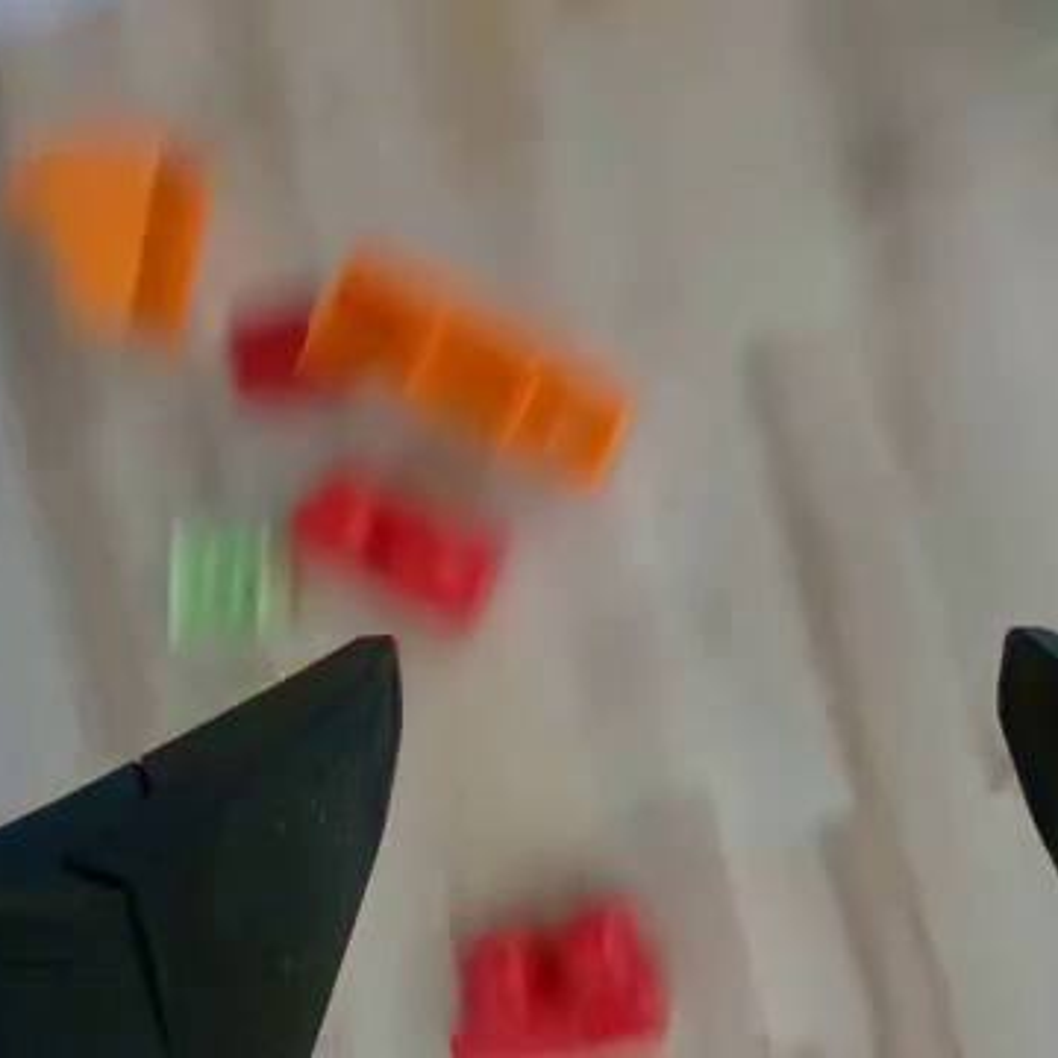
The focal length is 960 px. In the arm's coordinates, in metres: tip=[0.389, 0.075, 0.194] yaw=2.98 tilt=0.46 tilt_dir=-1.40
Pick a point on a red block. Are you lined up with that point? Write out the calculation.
Red block: at (562, 988)
Where the gripper would land: (766, 625)
Gap right in the image ~ -0.060 m
Gap up in the image ~ -0.108 m
Image right, in the arm's axes = (cos(yaw), sin(yaw)) = (cos(2.98), sin(2.98)) = (-0.987, 0.161)
Image up, in the arm's axes = (-sin(yaw), cos(yaw)) = (-0.161, -0.987)
Move = gap right * image right + gap up * image up = -0.060 * (-0.987, 0.161) + (-0.108) * (-0.161, -0.987) = (0.077, 0.097) m
Goal = tip + move = (0.389, 0.075) + (0.077, 0.097) = (0.466, 0.172) m
Distance to move = sqrt(0.077**2 + 0.097**2) = 0.124 m
Lined up (within 0.02 m)? 0.124 >= 0.02, so no
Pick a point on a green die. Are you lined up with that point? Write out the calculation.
Green die: at (230, 586)
Where the gripper would land: (766, 625)
Gap right in the image ~ -0.167 m
Gap up in the image ~ 0.012 m
Image right, in the arm's axes = (cos(yaw), sin(yaw)) = (cos(2.98), sin(2.98)) = (-0.987, 0.161)
Image up, in the arm's axes = (-sin(yaw), cos(yaw)) = (-0.161, -0.987)
Move = gap right * image right + gap up * image up = -0.167 * (-0.987, 0.161) + 0.012 * (-0.161, -0.987) = (0.163, -0.039) m
Goal = tip + move = (0.389, 0.075) + (0.163, -0.039) = (0.552, 0.036) m
Distance to move = sqrt(0.163**2 + (-0.039)**2) = 0.168 m
Lined up (within 0.02 m)? 0.168 >= 0.02, so no
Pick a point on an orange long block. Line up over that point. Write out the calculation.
Orange long block: at (407, 336)
Where the gripper would land: (766, 625)
Gap right in the image ~ -0.100 m
Gap up in the image ~ 0.084 m
Image right, in the arm's axes = (cos(yaw), sin(yaw)) = (cos(2.98), sin(2.98)) = (-0.987, 0.161)
Image up, in the arm's axes = (-sin(yaw), cos(yaw)) = (-0.161, -0.987)
Move = gap right * image right + gap up * image up = -0.100 * (-0.987, 0.161) + 0.084 * (-0.161, -0.987) = (0.085, -0.099) m
Goal = tip + move = (0.389, 0.075) + (0.085, -0.099) = (0.474, -0.024) m
Distance to move = sqrt(0.085**2 + (-0.099)**2) = 0.130 m
Lined up before moving (within 0.02 m)? 0.130 >= 0.02, so no
